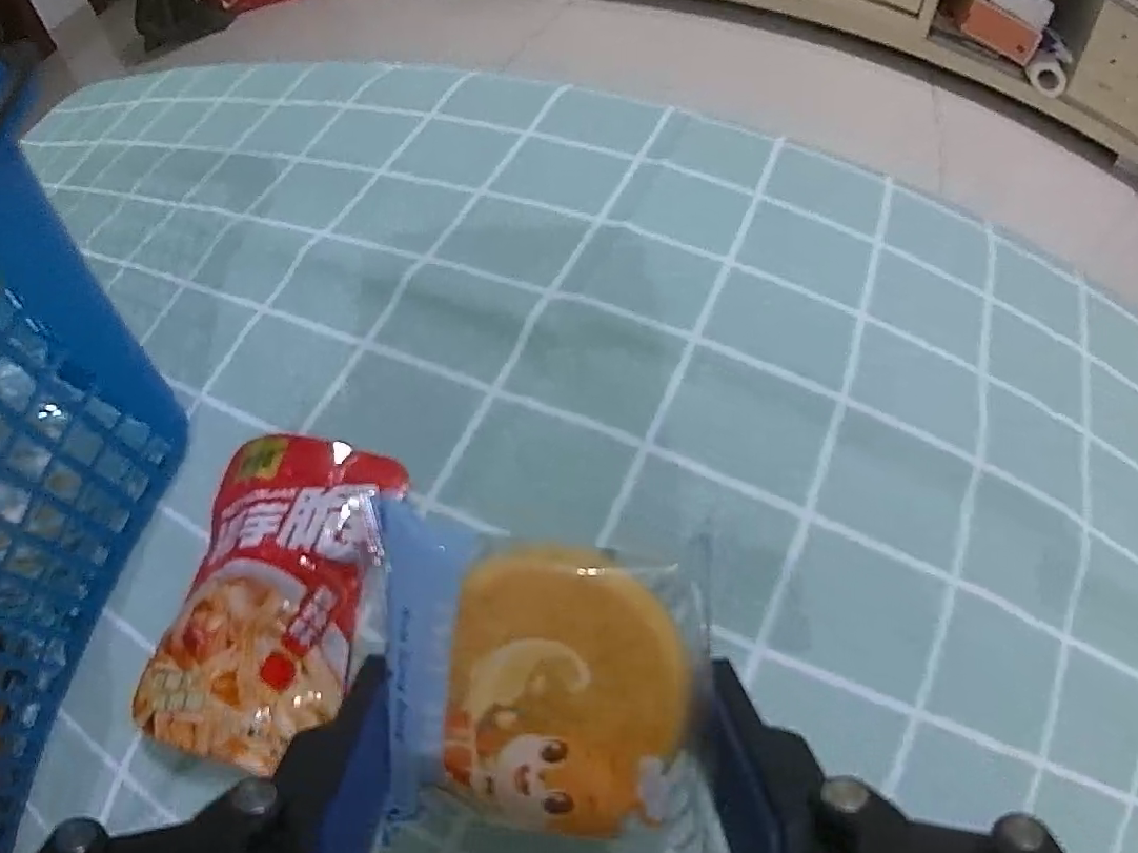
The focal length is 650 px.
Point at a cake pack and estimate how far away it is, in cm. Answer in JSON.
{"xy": [545, 686], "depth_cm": 9.7}
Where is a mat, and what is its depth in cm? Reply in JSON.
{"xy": [860, 423], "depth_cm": 16.6}
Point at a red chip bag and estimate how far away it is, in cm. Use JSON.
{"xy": [271, 612], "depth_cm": 14.5}
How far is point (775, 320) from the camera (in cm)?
18.0
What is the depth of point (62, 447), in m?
0.125
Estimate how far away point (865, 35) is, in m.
0.899
